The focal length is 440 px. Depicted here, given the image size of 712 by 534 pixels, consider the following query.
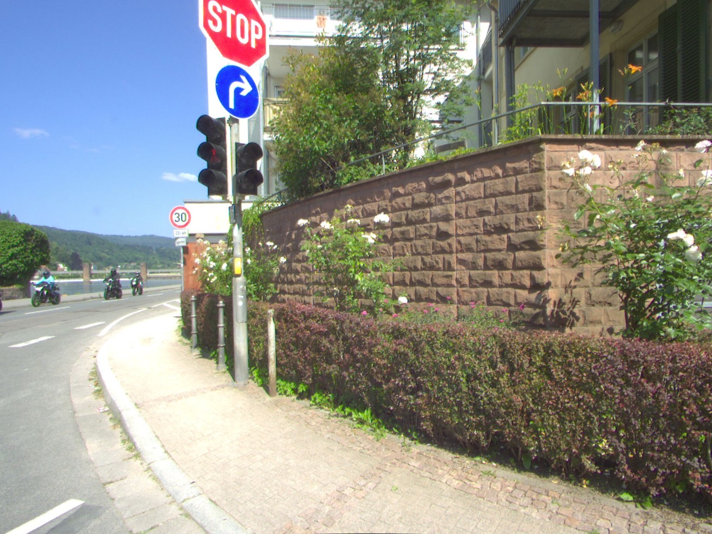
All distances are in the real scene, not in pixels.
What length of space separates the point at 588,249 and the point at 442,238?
179 centimetres

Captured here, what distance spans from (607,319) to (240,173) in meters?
4.06

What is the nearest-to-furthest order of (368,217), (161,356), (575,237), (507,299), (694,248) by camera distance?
1. (694,248)
2. (575,237)
3. (507,299)
4. (368,217)
5. (161,356)

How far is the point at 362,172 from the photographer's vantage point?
6497 millimetres

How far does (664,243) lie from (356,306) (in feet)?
10.4

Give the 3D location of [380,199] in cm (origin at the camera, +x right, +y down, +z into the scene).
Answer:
(33, -86, 580)

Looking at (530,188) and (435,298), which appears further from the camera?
(435,298)

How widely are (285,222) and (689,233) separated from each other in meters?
6.35

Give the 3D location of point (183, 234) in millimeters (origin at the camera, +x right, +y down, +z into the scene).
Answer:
(-4692, -843, 11992)

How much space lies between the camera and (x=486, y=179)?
4.56 m

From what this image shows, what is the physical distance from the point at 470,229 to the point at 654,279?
2103 millimetres

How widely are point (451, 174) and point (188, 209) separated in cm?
907

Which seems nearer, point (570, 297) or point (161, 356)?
point (570, 297)

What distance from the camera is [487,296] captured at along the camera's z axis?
4.56 m

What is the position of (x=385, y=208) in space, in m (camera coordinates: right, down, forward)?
(0.39, -0.73, 5.70)

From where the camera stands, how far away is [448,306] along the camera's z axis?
4953mm

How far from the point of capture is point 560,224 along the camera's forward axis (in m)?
4.08

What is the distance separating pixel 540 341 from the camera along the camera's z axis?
3460 mm

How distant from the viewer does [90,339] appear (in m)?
9.84

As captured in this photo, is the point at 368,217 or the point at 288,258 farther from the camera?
the point at 288,258

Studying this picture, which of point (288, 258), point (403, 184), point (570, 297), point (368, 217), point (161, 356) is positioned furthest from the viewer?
point (288, 258)

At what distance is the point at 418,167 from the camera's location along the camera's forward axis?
5.20 meters

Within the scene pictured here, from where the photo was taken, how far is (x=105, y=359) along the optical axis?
697 cm
